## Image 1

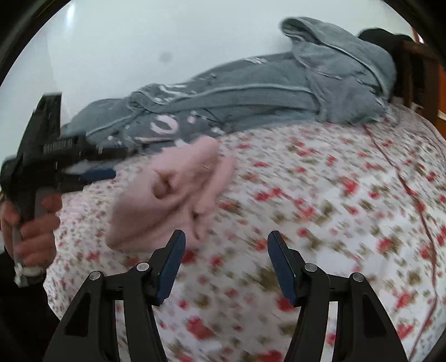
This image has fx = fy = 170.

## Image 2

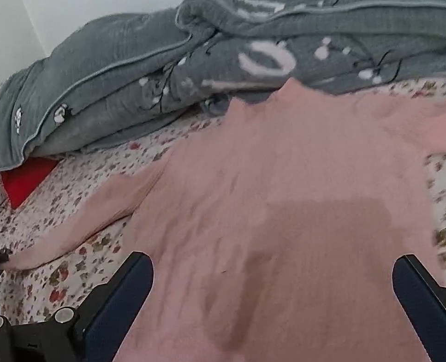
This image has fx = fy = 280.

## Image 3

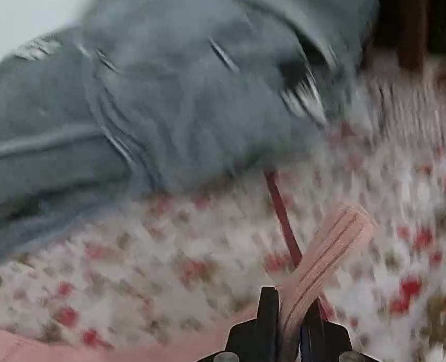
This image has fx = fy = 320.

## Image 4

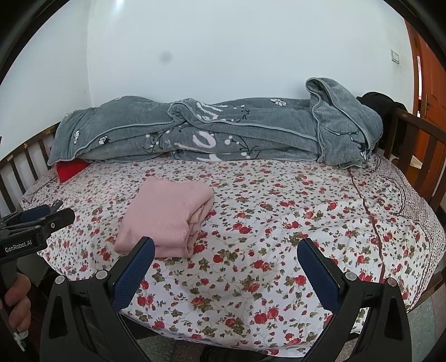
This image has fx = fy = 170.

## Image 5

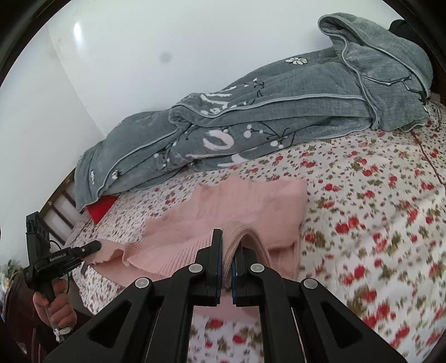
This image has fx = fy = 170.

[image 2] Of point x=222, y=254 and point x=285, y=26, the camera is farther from point x=285, y=26.
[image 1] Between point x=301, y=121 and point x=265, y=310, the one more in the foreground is point x=265, y=310.
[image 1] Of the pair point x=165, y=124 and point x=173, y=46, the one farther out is point x=173, y=46.
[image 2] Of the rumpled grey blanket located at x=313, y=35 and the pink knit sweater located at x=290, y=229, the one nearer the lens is the pink knit sweater.
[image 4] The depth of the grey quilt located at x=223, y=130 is 65.1 cm.
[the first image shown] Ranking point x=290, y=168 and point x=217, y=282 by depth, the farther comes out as point x=290, y=168.
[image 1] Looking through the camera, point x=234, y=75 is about 44.6 cm away.
